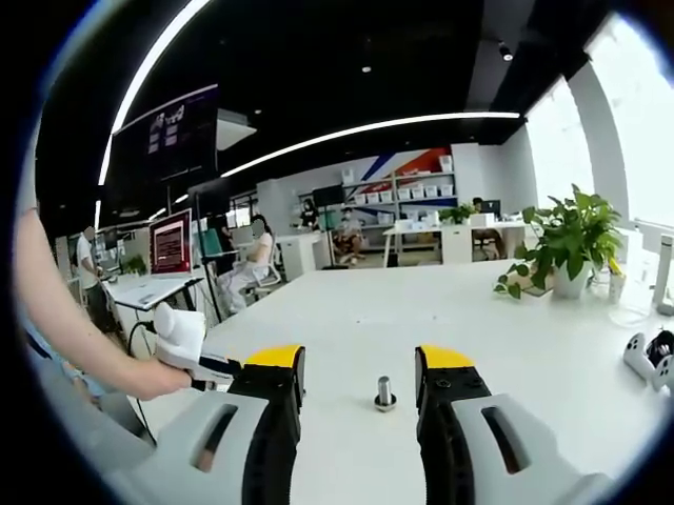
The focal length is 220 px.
Where along the depth axis is the surface at 483,155, counting from the camera (feet)? 15.0 ft
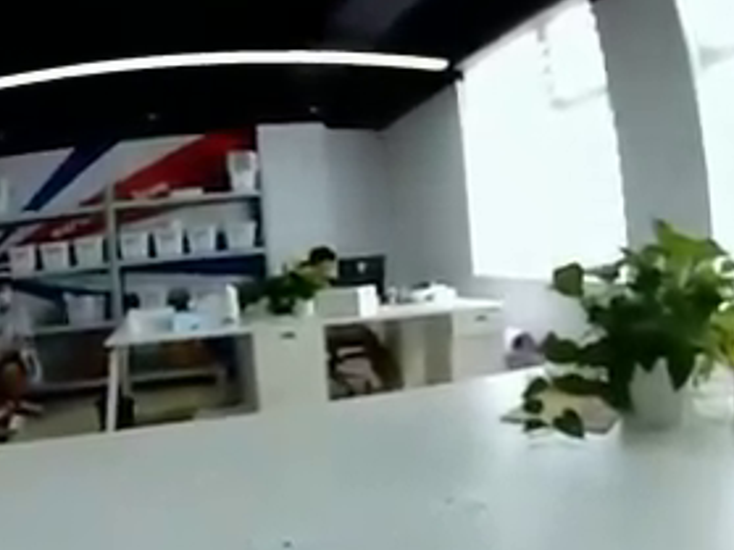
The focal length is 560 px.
Where along the depth axis is the surface at 253,527, counting from the camera (feet)? 2.0 ft
